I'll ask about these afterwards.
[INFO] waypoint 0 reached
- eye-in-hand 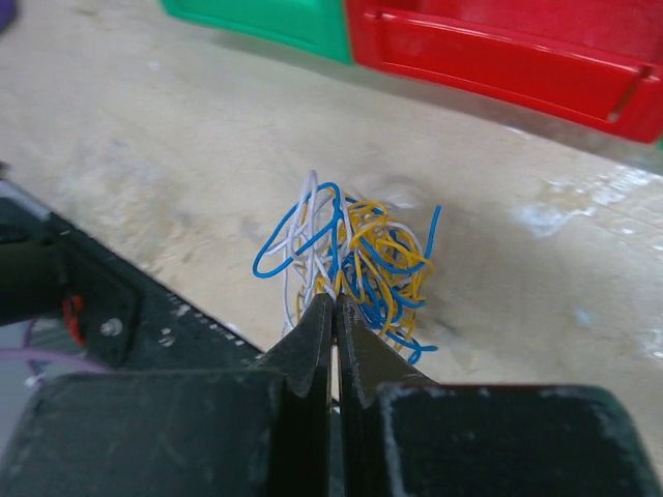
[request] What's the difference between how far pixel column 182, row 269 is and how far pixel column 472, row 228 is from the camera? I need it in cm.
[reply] 9.2
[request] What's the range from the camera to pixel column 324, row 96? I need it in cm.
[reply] 22.0
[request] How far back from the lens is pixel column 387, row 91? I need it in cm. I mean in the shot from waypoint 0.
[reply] 20.4
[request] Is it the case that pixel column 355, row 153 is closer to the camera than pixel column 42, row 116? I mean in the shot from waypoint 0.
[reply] Yes.
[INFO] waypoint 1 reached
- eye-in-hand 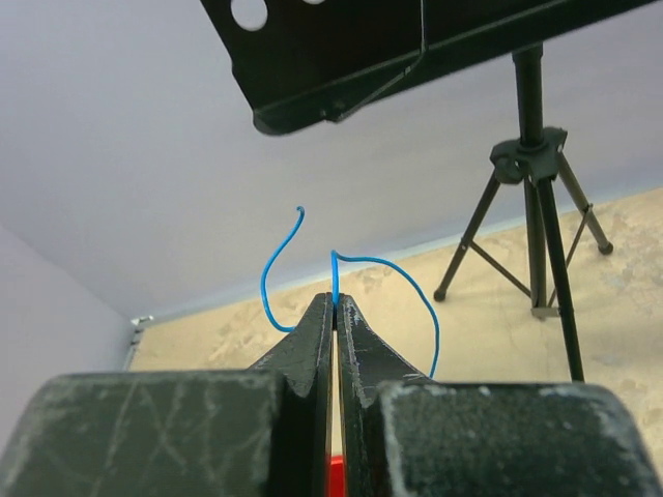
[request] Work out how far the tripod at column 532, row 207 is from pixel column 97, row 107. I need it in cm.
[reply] 58.5
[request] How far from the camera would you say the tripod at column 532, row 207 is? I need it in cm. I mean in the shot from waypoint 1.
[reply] 40.6
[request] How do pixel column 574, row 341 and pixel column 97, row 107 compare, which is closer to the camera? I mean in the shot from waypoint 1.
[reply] pixel column 574, row 341
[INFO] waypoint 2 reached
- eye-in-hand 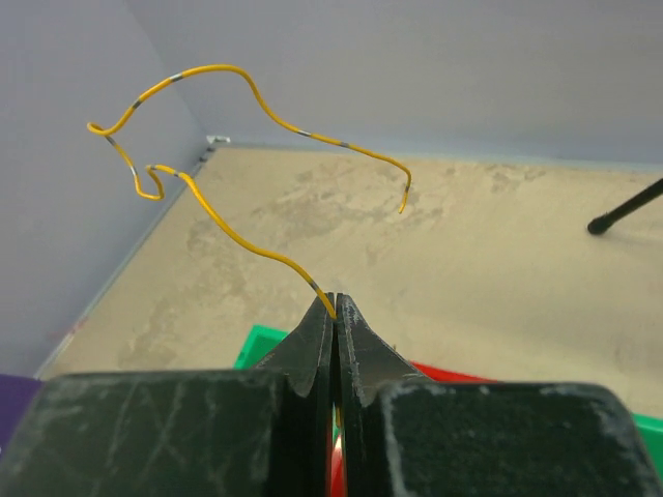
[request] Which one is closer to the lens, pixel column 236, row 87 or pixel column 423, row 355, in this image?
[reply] pixel column 423, row 355
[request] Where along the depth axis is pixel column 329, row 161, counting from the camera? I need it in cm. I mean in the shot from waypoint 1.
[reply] 64.2
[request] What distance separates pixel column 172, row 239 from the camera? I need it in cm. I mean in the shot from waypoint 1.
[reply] 75.3
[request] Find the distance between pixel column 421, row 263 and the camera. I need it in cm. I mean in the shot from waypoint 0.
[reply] 17.4
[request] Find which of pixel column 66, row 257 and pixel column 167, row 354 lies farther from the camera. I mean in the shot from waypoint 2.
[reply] pixel column 66, row 257
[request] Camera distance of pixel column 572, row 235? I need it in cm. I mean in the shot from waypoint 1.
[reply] 63.7
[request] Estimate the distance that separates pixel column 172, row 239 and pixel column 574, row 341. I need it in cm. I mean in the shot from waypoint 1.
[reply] 65.7
